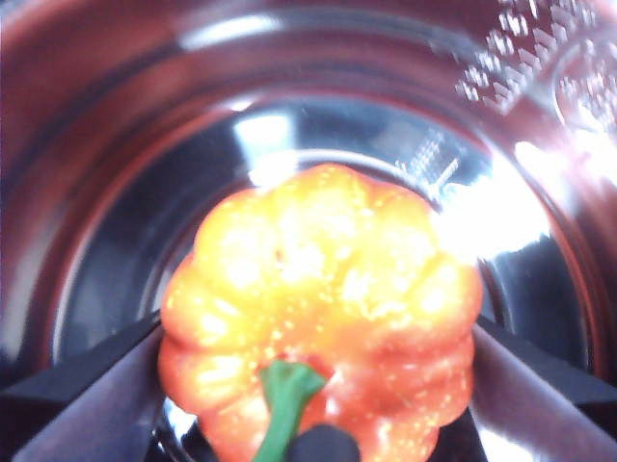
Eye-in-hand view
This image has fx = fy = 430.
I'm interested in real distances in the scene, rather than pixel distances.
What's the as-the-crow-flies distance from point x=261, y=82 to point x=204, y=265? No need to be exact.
Around 9 centimetres.

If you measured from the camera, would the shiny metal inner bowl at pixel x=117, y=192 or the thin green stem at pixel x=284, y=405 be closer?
The thin green stem.

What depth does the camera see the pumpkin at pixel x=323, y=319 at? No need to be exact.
Around 10 centimetres.

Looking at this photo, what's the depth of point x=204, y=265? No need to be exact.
Around 10 centimetres.

